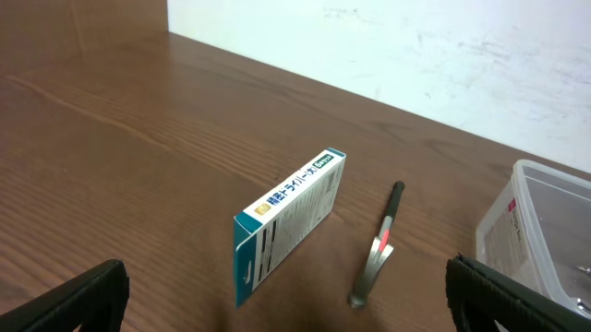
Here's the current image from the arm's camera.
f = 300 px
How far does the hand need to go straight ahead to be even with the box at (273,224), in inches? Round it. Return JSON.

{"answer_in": 4}

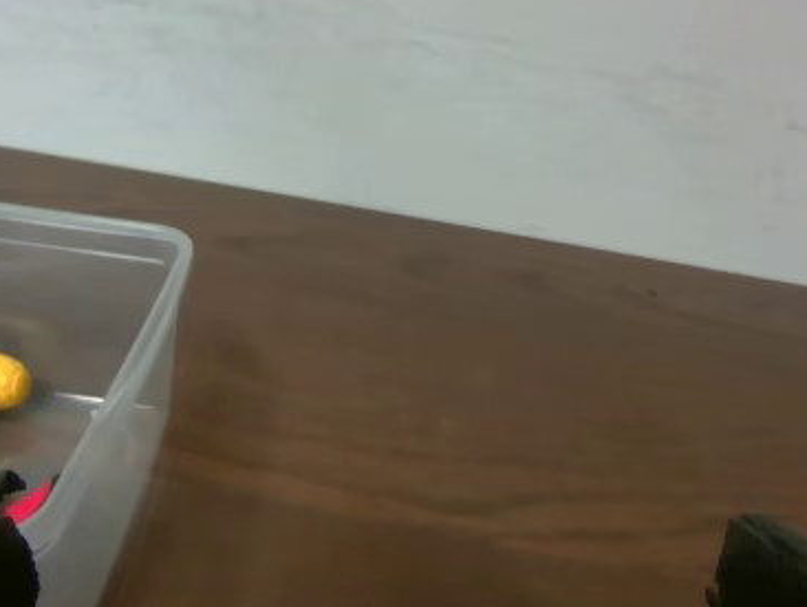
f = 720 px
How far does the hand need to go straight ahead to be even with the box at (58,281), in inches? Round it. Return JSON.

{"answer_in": 9}

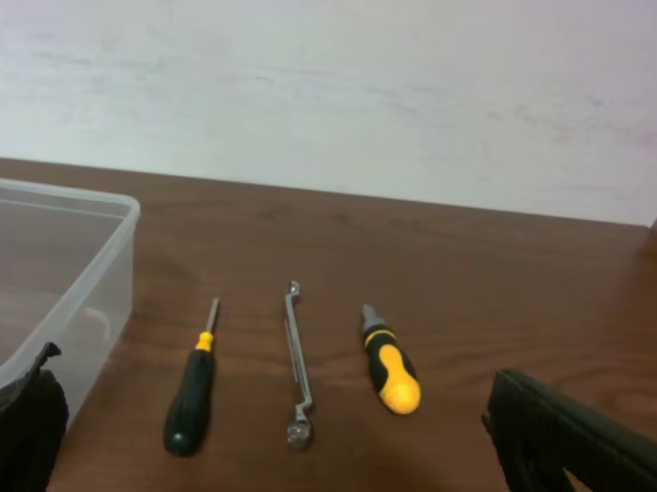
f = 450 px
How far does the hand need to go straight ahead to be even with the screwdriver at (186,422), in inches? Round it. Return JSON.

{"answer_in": 5}

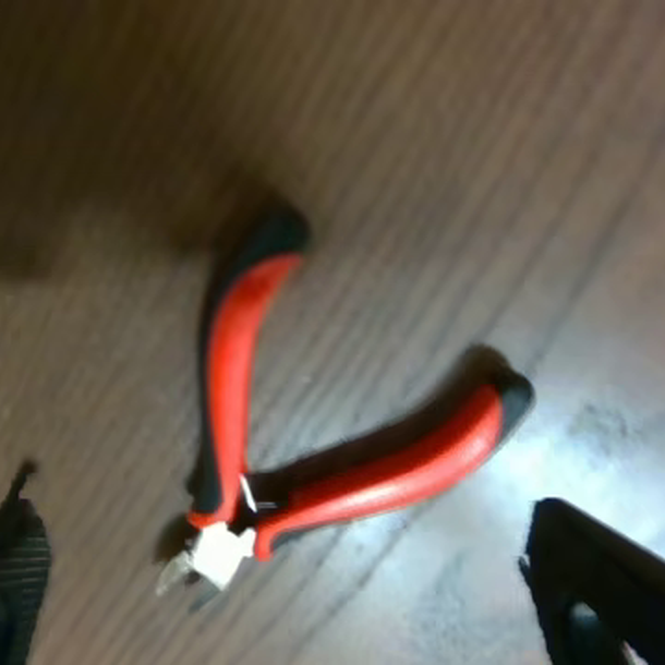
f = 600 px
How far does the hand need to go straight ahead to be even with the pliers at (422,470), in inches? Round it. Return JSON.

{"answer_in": 2}

